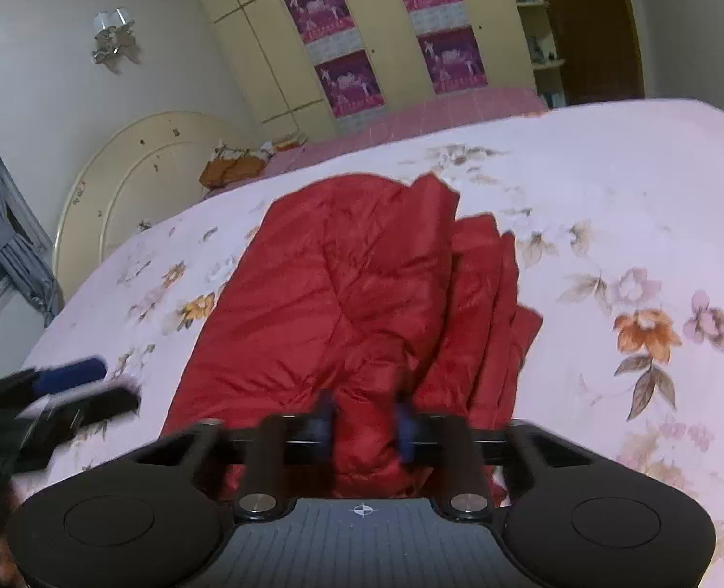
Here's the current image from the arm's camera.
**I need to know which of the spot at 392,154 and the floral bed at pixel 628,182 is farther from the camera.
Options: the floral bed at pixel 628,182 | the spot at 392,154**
the spot at 392,154

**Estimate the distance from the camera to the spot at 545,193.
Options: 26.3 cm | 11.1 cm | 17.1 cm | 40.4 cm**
40.4 cm

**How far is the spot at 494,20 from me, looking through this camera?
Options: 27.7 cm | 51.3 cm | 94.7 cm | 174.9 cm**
174.9 cm

